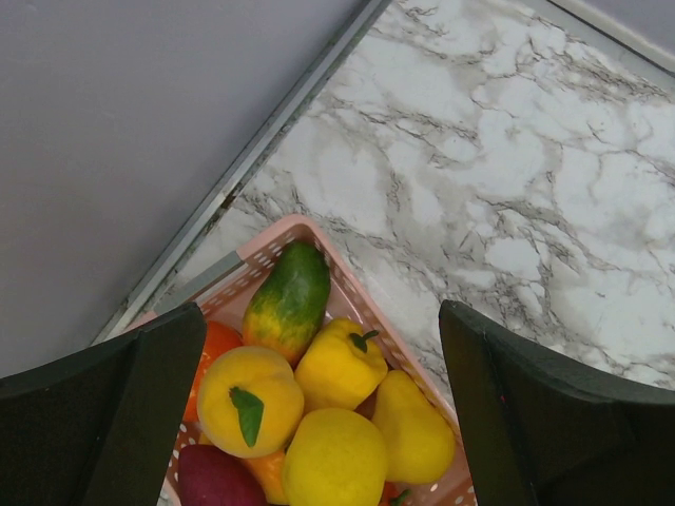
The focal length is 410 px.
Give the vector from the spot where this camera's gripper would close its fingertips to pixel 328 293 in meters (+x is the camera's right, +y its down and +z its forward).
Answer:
(-0.004, 0.013, 0.222)

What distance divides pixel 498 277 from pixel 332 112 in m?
0.242

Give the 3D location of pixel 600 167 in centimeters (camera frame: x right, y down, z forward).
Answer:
(27.1, -9.6, 42.8)

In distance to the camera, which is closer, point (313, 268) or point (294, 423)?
point (294, 423)

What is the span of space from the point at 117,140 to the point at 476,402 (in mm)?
290

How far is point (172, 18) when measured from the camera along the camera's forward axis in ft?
0.861

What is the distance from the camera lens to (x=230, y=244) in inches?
16.49

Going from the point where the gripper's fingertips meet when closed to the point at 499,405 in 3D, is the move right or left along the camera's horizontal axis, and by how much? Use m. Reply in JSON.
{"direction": "right", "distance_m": 0.045}

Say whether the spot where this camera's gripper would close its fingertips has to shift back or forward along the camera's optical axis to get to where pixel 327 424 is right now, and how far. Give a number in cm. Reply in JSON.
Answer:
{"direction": "forward", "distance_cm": 14.0}

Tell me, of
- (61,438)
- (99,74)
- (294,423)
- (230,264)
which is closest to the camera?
(61,438)

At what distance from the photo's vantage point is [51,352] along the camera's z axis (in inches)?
15.23

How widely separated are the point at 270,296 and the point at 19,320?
19.6 cm

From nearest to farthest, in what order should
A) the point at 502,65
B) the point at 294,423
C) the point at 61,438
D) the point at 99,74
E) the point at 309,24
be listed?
1. the point at 61,438
2. the point at 99,74
3. the point at 294,423
4. the point at 309,24
5. the point at 502,65

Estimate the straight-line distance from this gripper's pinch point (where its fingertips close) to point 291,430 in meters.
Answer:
0.187

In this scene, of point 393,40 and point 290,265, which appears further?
point 393,40

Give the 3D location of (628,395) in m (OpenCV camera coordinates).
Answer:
(0.045, 0.022, 0.064)

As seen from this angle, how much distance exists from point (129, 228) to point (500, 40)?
1.411 ft

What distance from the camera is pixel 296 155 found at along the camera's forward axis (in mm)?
433

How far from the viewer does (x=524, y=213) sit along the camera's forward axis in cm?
42.1

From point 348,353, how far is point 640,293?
305 mm

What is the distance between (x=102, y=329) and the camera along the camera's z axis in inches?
17.29

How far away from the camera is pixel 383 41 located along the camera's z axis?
451 mm

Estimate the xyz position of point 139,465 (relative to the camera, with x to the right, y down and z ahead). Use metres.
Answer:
(-0.049, 0.050, 0.099)

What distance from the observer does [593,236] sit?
0.417 m

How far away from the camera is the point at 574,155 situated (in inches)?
16.93

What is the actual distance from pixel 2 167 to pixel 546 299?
1.451ft
